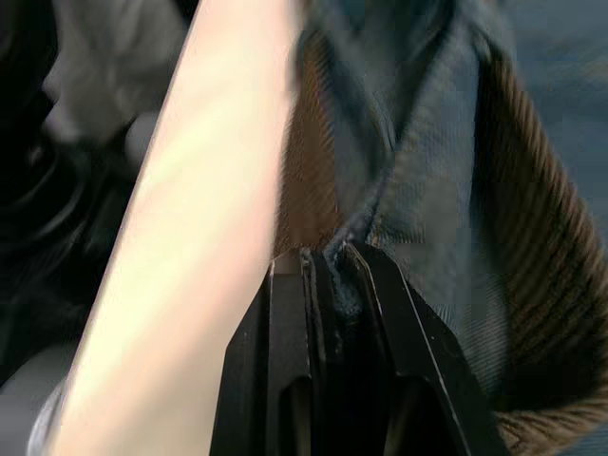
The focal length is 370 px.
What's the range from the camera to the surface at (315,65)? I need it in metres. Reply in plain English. The range from the camera to the surface at (315,65) is 0.205 m.
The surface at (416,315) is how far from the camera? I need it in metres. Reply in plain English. The distance from the camera to the surface at (416,315) comes out to 0.066 m.
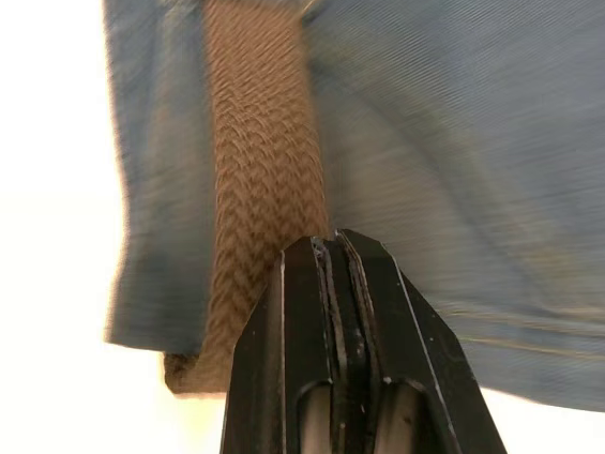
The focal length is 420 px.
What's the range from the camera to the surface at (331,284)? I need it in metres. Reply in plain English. The range from the camera to the surface at (331,284) is 0.071 m.
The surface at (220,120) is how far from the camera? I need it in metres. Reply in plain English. The distance from the camera to the surface at (220,120) comes out to 0.103 m.
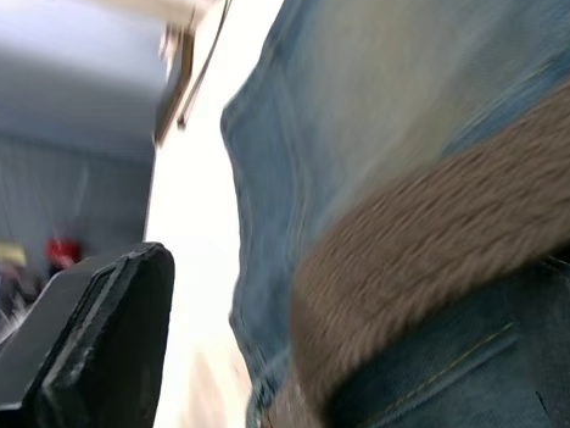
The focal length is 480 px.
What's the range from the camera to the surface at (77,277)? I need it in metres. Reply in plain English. The range from the camera to the surface at (77,277) is 0.075 m.
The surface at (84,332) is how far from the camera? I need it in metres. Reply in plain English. The distance from the camera to the surface at (84,332) comes out to 0.063 m.
